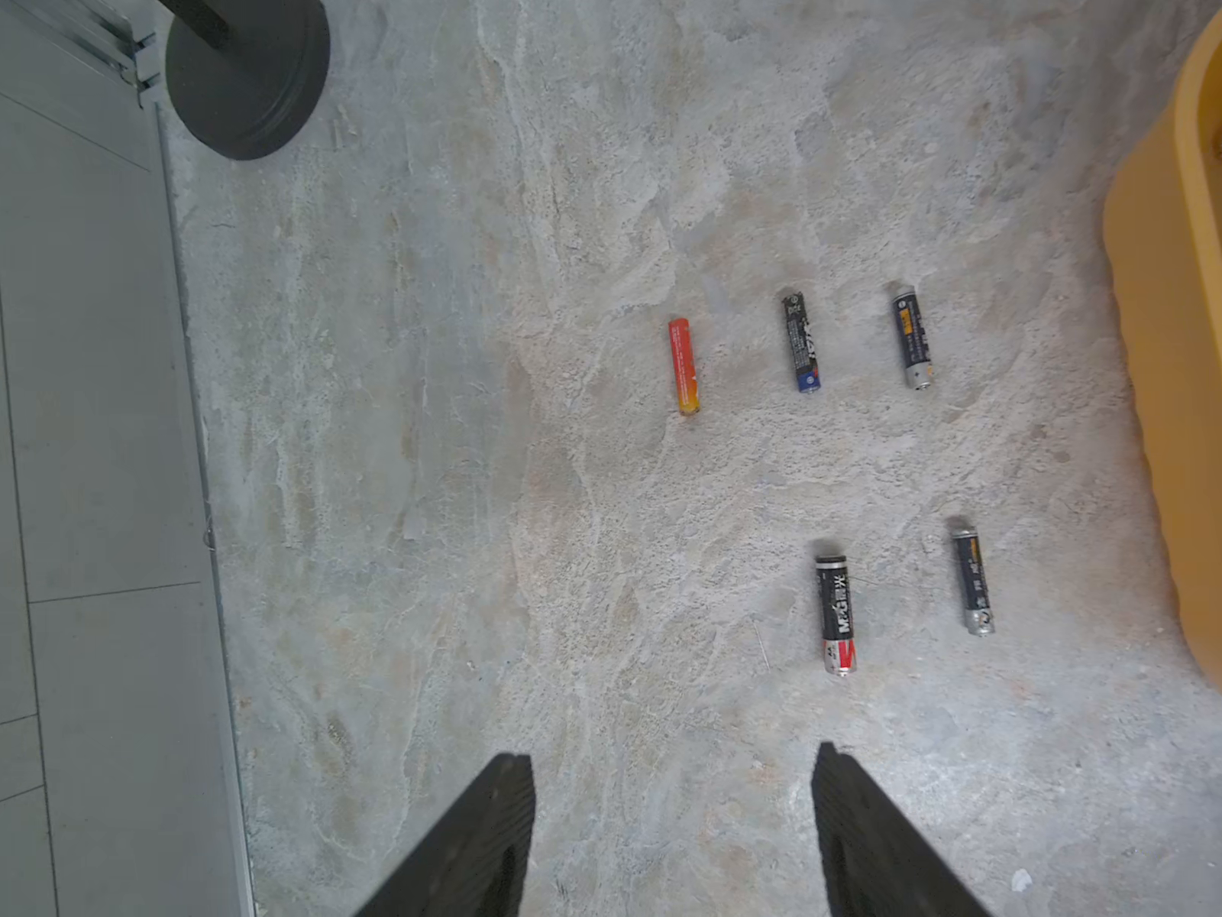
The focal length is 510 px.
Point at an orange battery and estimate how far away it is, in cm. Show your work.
Pixel: (683, 358)
Edge pixels: (677, 318), (690, 413)
Apparent span = sqrt((690 - 677)**2 + (413 - 318)**2) = 96 px
Actual span ~ 4.3 cm
Depth = focal length * actual span / apparent span = 510 * 4.3 / 96 = 22.8 cm
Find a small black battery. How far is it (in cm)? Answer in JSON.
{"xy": [835, 600], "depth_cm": 22.1}
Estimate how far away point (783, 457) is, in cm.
24.0
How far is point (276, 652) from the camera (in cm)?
30.3
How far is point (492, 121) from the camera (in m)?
0.28
